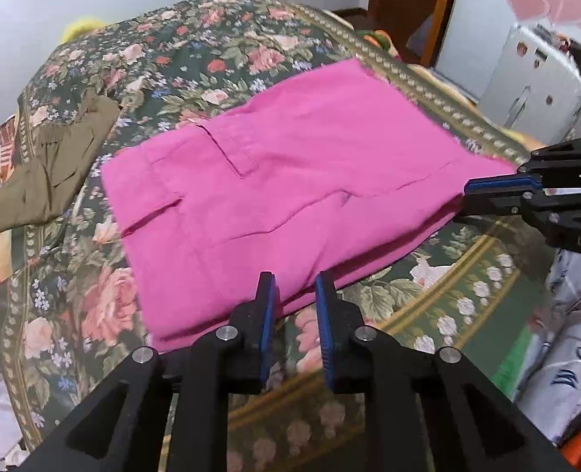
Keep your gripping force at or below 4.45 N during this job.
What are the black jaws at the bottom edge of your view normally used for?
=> Gripping and holding objects
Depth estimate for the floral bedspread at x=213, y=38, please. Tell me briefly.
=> The floral bedspread at x=213, y=38 appears at a camera distance of 379 millimetres.
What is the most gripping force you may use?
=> 4.45 N
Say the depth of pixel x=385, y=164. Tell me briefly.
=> From the lens, pixel x=385, y=164 is about 211 millimetres away.
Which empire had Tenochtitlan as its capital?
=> The Aztec Empire
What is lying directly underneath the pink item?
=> A dark cloth with a floral pattern is underneath the pink item.
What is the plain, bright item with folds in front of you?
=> It is a piece of pink cloth.
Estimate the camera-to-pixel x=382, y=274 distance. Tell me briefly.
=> From where the picture was taken, pixel x=382, y=274 is about 157 millimetres away.
